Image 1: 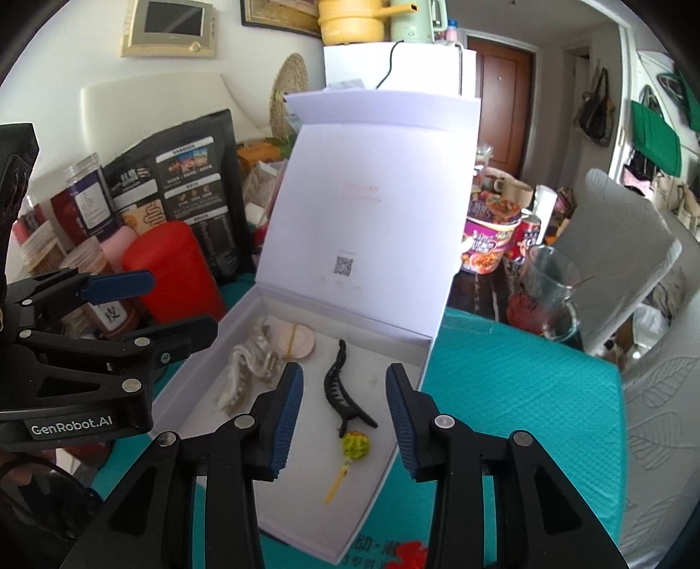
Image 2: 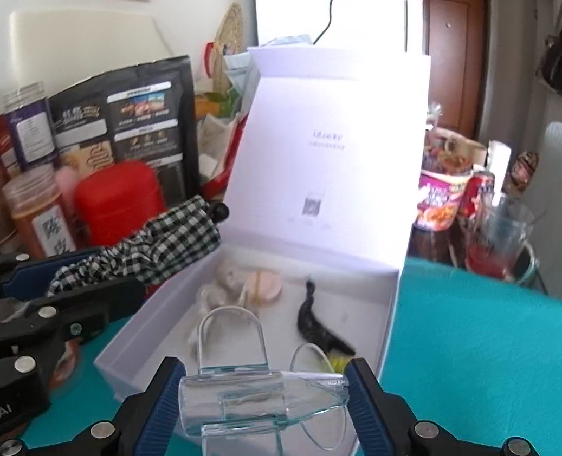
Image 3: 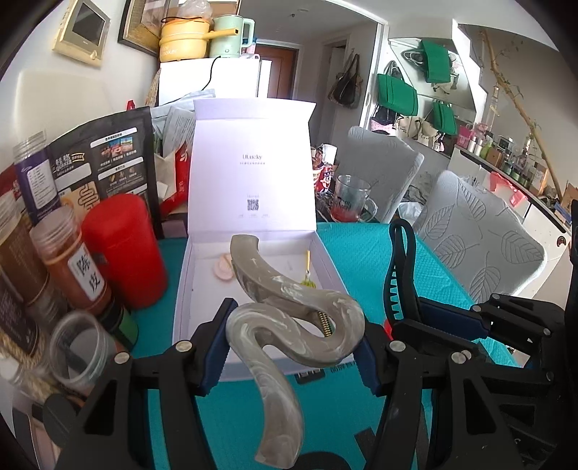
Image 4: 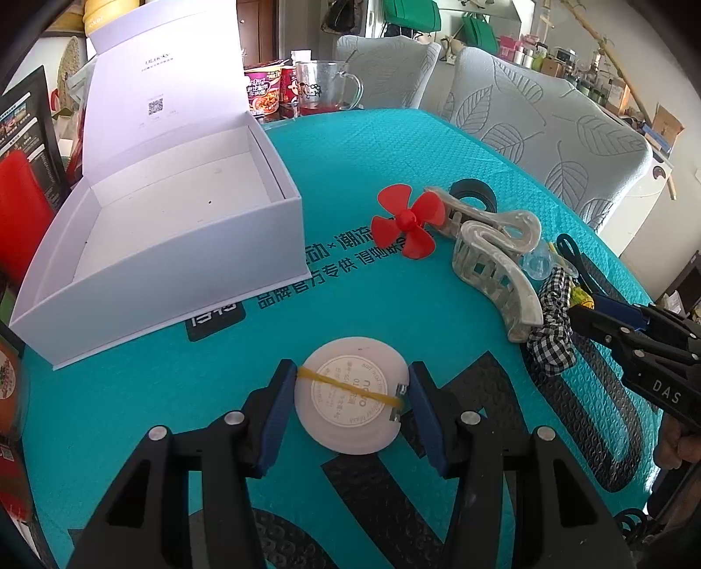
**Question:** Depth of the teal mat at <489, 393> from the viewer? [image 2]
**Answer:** 24.9 cm

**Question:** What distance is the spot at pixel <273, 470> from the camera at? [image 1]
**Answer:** 6.5 cm

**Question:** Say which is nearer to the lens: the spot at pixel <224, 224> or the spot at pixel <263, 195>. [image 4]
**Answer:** the spot at pixel <224, 224>

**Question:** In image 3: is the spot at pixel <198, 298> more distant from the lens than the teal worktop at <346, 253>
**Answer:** no

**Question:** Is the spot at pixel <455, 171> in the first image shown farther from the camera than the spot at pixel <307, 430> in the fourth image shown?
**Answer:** yes

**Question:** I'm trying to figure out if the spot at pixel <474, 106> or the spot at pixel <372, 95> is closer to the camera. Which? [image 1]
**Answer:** the spot at pixel <474, 106>

